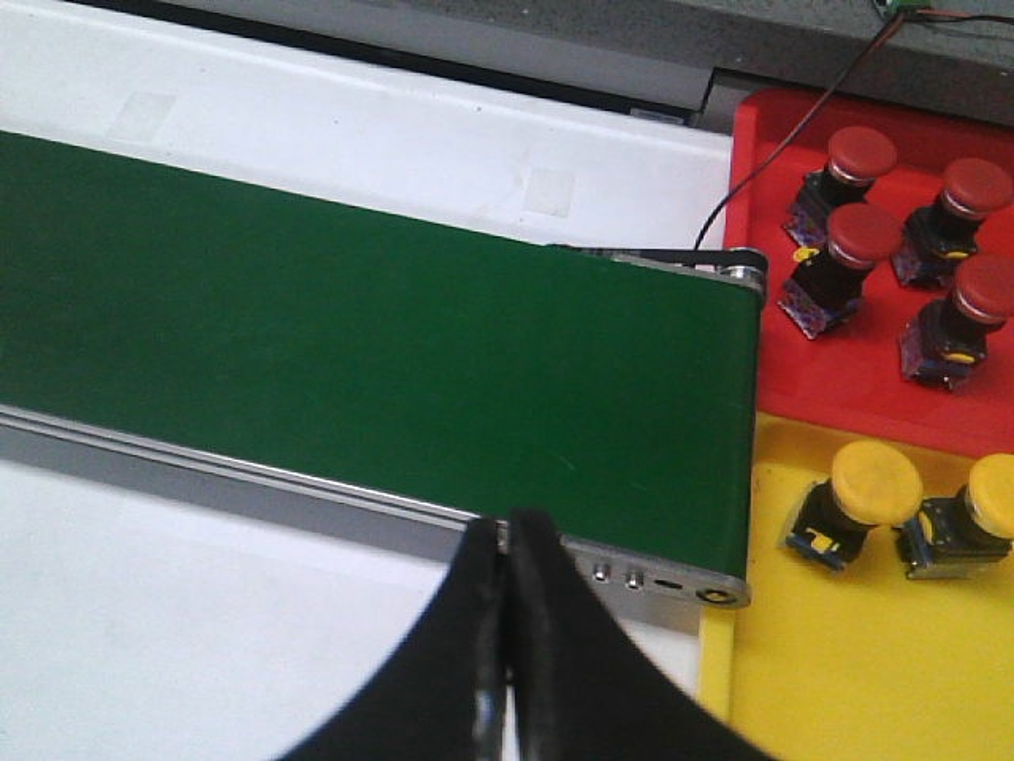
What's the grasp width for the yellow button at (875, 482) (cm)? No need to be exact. The yellow button at (875, 482): about 4 cm.
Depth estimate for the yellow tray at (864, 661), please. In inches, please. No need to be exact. The depth is 14 in.
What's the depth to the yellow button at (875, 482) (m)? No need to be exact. Around 0.33 m.
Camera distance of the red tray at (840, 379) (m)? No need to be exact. It's 0.44 m away.
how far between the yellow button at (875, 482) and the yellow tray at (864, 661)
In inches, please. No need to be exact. They're about 4 in apart.
